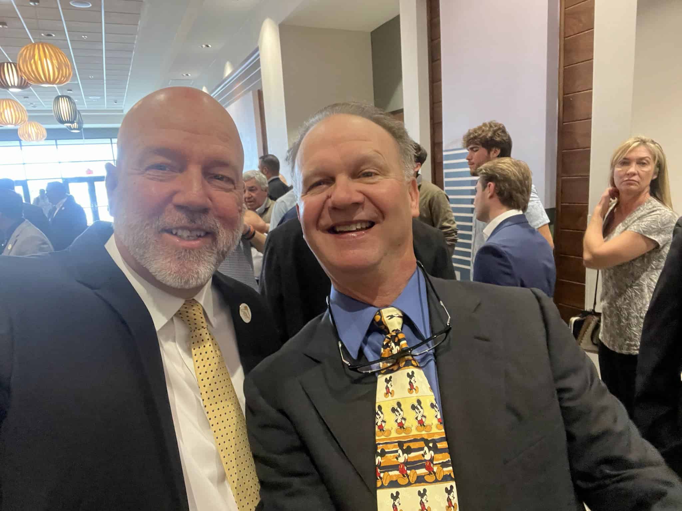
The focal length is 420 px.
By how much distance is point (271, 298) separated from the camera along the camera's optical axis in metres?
1.83

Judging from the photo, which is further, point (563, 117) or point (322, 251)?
point (563, 117)

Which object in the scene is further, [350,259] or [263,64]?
[263,64]

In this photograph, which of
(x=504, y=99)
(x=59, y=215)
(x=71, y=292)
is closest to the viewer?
(x=71, y=292)

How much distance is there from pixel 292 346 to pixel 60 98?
9337 millimetres

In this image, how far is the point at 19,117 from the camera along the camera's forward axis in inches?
323

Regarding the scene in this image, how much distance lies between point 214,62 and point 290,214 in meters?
8.96

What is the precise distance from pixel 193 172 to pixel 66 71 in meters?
5.75

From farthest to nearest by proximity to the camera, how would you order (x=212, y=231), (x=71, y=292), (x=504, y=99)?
(x=504, y=99)
(x=212, y=231)
(x=71, y=292)

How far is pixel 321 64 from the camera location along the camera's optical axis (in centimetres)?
631

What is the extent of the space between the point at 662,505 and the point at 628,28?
9.27 ft

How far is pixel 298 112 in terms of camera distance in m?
6.18

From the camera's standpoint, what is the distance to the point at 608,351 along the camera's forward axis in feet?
7.61

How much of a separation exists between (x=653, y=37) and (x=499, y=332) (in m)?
3.03

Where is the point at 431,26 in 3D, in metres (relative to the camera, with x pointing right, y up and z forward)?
(0.93, 2.34, 4.27)

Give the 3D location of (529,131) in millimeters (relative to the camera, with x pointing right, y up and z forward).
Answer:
(1513, 995, 3355)

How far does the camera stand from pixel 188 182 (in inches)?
42.1

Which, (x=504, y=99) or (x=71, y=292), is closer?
(x=71, y=292)

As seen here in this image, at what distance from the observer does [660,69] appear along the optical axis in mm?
2859

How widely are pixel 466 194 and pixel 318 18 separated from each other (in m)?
3.57

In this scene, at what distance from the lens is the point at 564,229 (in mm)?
3279

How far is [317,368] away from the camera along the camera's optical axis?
973 millimetres

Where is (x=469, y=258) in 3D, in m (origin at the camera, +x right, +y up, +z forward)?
(1.28, -0.03, 4.17)
